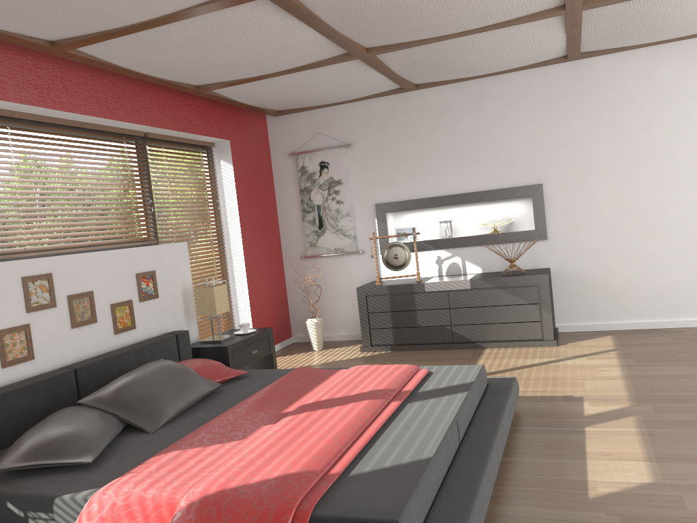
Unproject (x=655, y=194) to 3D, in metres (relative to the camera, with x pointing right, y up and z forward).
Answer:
(2.63, 0.57, 5.17)

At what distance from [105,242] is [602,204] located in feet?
13.5

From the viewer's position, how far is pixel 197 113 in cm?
519

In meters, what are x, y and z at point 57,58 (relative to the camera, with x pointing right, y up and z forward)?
(-1.83, 1.27, 3.80)

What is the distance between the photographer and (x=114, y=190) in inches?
177

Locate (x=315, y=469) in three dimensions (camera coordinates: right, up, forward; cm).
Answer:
(-12, -73, 212)

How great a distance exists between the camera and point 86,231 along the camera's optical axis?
422cm

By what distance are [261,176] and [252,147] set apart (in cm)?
32

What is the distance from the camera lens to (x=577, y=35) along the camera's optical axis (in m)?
4.33

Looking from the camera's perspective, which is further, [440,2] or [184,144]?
[184,144]

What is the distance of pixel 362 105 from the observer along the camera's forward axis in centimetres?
600

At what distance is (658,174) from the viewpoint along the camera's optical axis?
16.9 feet

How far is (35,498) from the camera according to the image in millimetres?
2278

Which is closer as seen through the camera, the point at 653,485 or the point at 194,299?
the point at 653,485

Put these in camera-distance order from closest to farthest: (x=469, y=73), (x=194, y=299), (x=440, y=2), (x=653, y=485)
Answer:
(x=653, y=485) → (x=440, y=2) → (x=194, y=299) → (x=469, y=73)

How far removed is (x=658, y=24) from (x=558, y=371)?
2492 millimetres

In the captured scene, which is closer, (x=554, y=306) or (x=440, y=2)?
(x=440, y=2)

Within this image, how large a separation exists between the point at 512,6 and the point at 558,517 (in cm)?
274

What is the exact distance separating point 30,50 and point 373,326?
345cm

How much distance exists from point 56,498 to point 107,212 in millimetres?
2523

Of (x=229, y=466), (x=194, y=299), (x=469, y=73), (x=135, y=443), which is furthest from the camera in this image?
(x=469, y=73)

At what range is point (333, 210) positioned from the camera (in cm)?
619

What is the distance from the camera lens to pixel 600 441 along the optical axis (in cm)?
296
